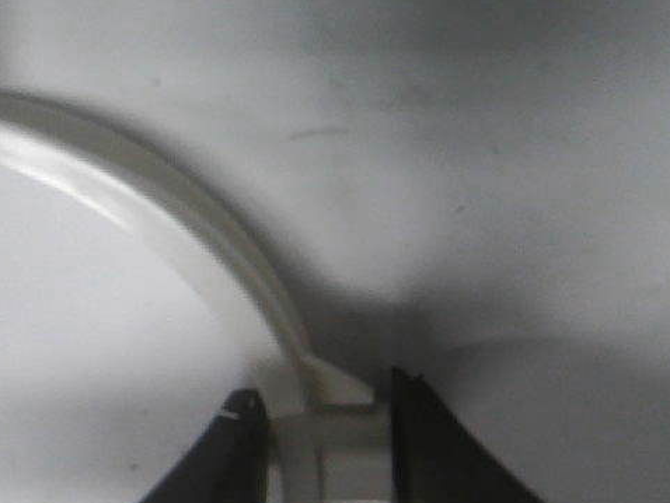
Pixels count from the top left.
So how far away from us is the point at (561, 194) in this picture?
11.9 centimetres
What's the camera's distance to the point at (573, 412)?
12.9 centimetres
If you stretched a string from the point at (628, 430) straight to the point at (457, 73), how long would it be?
7.3 centimetres
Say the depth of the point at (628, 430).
13.0 centimetres
